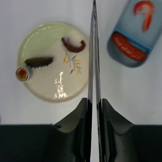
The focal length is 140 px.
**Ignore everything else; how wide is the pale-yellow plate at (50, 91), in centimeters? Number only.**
19.8

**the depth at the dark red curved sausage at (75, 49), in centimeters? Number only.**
33.6

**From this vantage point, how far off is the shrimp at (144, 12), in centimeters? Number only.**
31.4

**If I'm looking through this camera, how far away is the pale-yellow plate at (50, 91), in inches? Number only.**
14.5

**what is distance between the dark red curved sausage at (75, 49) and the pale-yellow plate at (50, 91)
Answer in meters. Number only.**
0.133

